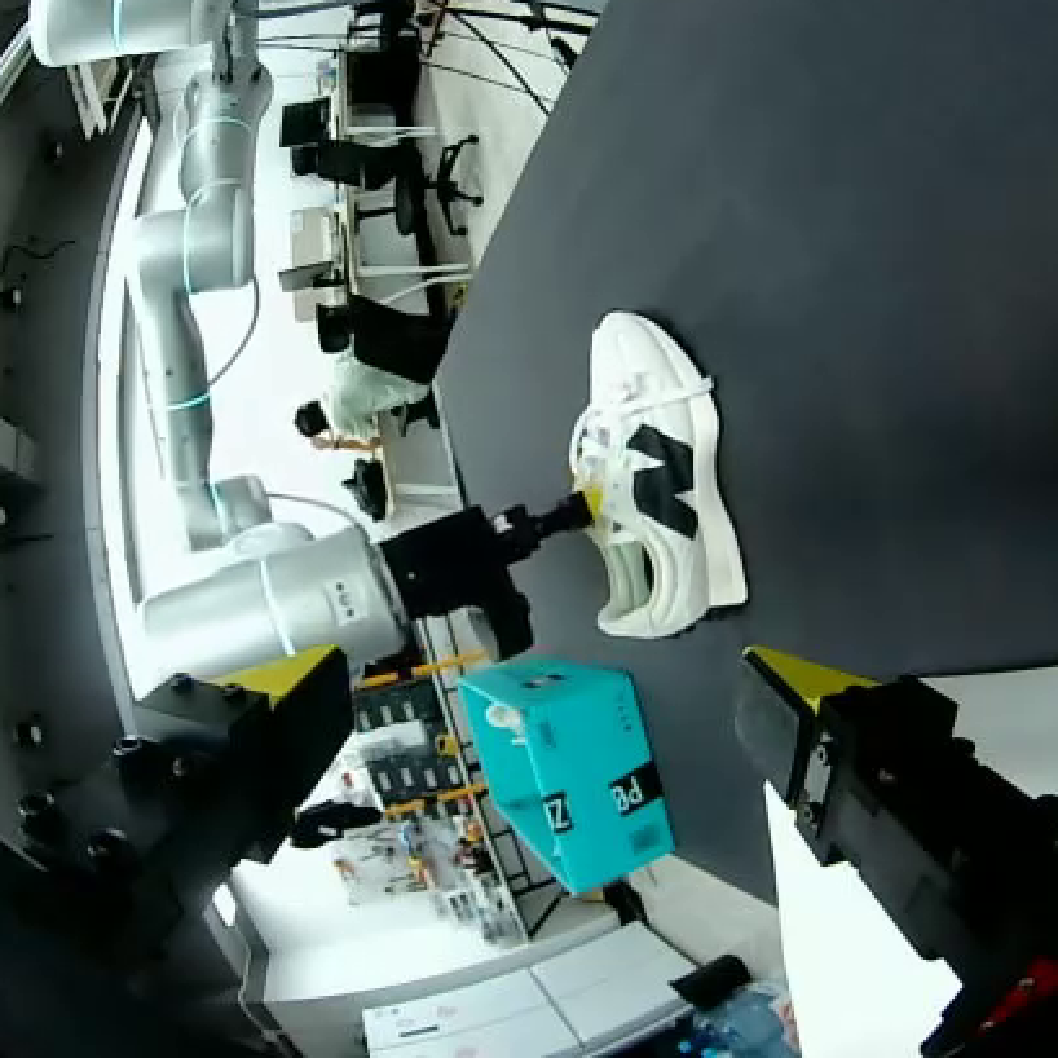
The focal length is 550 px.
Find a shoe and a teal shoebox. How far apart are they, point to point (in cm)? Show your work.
Shoe: pixel (645, 435), depth ≈ 44.1 cm
Teal shoebox: pixel (565, 754), depth ≈ 59.3 cm
Offset in the image plane ≈ 38.5 cm
Depth offset = 59.3 - 44.1 = 15.2 cm
Straight-line distance = √(offset in the image plane² + depth offset²) = √(38.5² + 15.2²) = 41.4 cm
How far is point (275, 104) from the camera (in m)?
3.87
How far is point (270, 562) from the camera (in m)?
0.33
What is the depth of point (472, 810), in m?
2.64
